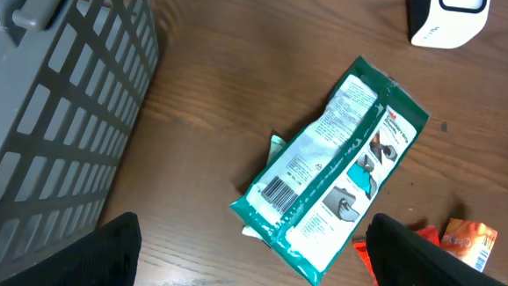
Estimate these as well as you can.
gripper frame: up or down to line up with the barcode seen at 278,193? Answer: You'd move down.
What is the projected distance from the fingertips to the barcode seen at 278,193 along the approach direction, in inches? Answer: Something like 7.9in.
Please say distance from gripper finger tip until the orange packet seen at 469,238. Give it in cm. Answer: Around 38.6cm to the orange packet seen at 469,238.
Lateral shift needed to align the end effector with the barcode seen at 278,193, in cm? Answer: I'd say 3.1cm to the right.
